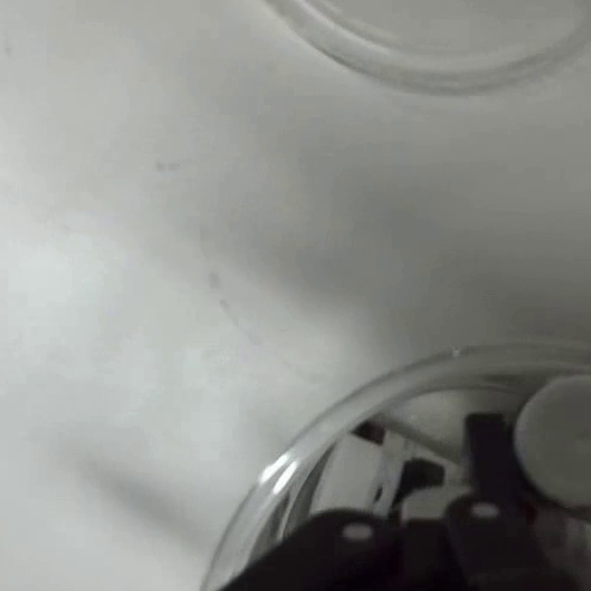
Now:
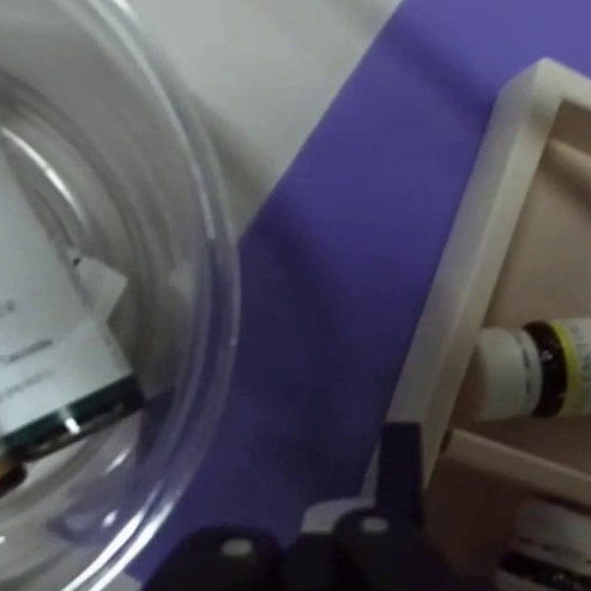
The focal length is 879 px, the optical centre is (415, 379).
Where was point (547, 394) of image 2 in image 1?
out of view
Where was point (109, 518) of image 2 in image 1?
out of view
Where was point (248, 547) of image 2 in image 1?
on the gripper
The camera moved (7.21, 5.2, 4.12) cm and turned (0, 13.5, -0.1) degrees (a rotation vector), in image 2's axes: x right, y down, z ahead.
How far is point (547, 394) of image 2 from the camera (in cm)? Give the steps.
In image 1: out of view, so can't triangulate
Depth ~ 21.1 cm
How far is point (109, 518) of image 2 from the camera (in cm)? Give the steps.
In image 1: out of view, so can't triangulate
Depth ~ 19.6 cm
